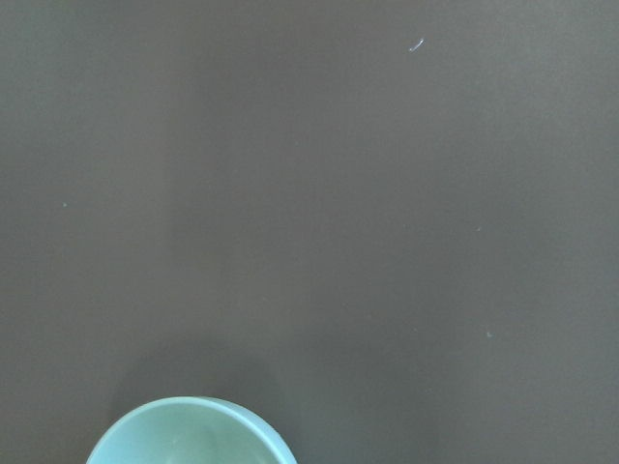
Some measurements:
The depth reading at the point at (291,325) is 28.8 centimetres.
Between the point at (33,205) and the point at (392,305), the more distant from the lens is the point at (33,205).
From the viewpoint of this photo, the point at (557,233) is 25.8 centimetres away.
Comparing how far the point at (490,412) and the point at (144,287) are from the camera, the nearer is the point at (490,412).
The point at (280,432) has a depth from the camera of 28.1 centimetres.
